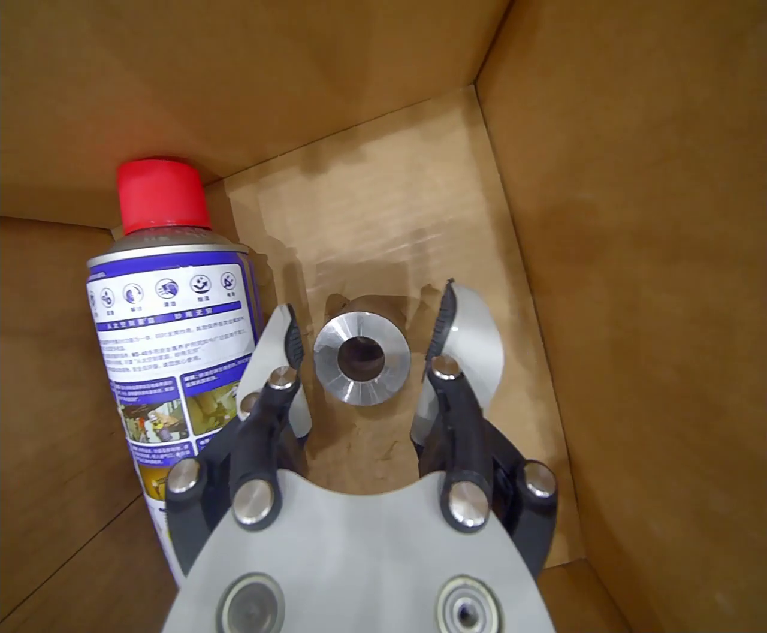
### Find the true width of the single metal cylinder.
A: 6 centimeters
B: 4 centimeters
B

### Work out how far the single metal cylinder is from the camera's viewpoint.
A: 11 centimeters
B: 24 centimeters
A

